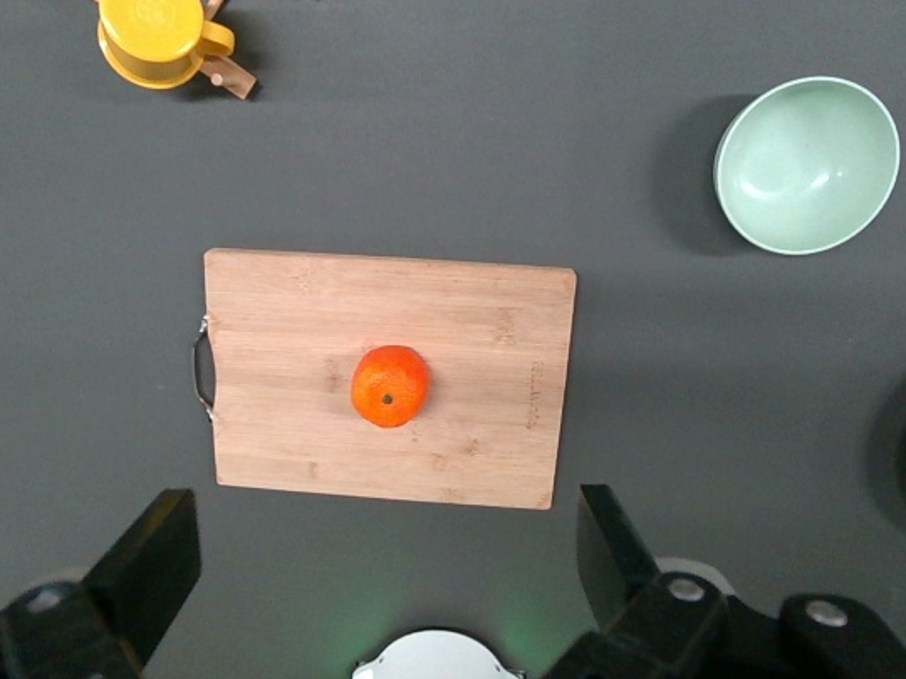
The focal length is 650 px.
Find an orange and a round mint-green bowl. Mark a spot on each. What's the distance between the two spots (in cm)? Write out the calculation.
Orange: pixel (390, 381), depth ~ 54.4 cm
Round mint-green bowl: pixel (807, 158), depth ~ 53.4 cm
Difference in the image plane ~ 39.2 cm
Depth difference = 54.4 - 53.4 = 1.0 cm
Distance = sqrt(difference in the image plane**2 + depth difference**2) = sqrt(39.2**2 + 1.0**2) = 39.2 cm
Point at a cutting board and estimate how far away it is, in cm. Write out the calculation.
Position in the image: (294, 319)
Edge pixels: (215, 368), (563, 389)
Apparent size = sqrt((563 - 215)**2 + (389 - 368)**2) = 349 px
Real size ~ 32.4 cm
Depth = focal length * real size / apparent size = 650 * 32.4 / 349 = 60.3 cm
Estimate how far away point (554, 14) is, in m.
0.524
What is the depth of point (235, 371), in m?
0.608
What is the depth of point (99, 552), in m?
0.686
